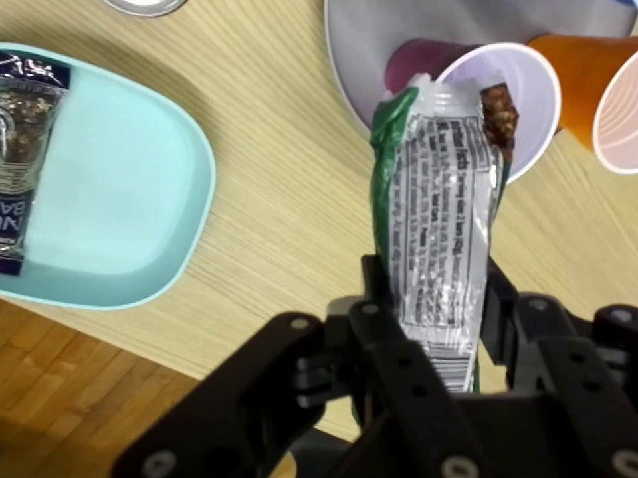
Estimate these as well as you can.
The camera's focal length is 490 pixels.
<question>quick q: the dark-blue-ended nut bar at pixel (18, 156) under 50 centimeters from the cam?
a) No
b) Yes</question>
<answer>b</answer>
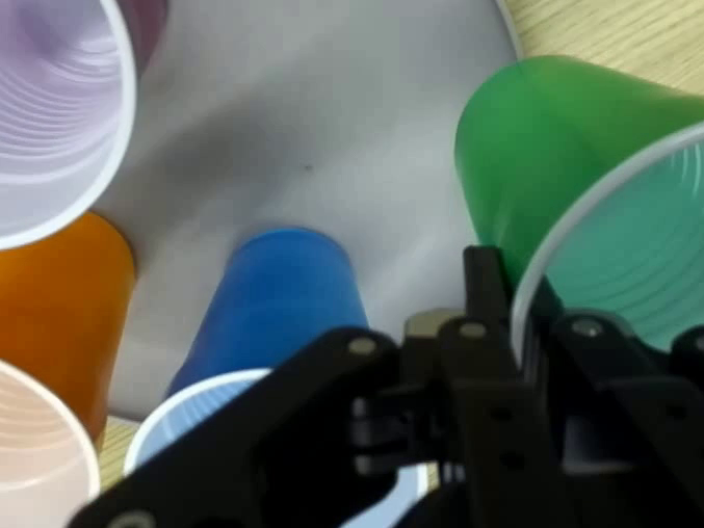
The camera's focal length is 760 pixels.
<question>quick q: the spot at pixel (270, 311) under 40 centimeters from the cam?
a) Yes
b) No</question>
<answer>a</answer>
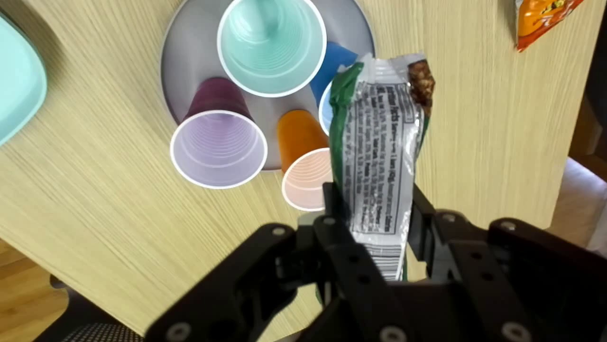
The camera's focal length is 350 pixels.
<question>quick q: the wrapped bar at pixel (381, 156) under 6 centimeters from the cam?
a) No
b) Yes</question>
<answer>a</answer>
